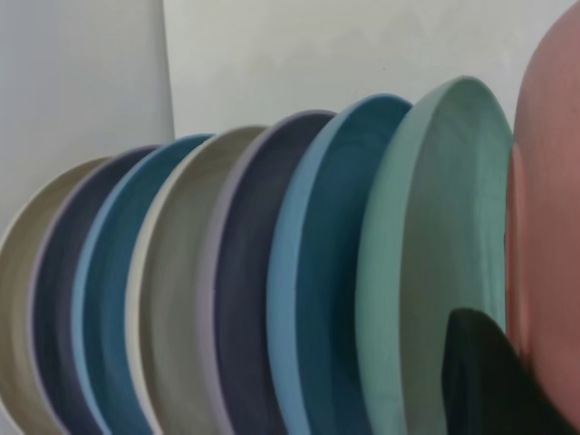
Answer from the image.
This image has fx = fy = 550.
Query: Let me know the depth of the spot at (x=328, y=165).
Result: 219 mm.
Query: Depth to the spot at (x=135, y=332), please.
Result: 226 mm.
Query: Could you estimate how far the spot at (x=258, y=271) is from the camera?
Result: 223 mm.
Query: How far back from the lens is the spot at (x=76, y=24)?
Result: 422 mm.
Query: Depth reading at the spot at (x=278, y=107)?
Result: 438 mm.
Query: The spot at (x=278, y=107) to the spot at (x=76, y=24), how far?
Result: 163 mm.
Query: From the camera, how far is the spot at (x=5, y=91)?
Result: 373 mm.
